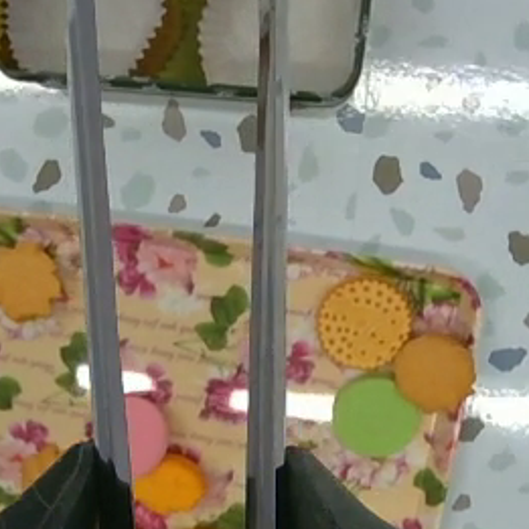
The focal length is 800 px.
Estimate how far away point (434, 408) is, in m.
0.400
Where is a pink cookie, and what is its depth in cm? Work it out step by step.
Pixel: (146, 422)
Edges: (145, 400), (151, 471)
Apparent size = √((151 - 145)² + (471 - 400)²) = 71 px
Physical size ≈ 3.8 cm
Depth = focal length × physical size / apparent size = 800 × 3.8 / 71 = 42.8 cm
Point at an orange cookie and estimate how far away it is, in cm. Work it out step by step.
Pixel: (361, 317)
Edges: (317, 323), (410, 323)
Apparent size = 410 - 317 = 93 px
Physical size ≈ 4.6 cm
Depth = focal length × physical size / apparent size = 800 × 4.6 / 93 = 39.6 cm
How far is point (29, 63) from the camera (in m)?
0.367
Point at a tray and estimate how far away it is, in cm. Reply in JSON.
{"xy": [3, 386], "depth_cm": 45.3}
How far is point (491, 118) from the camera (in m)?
0.385
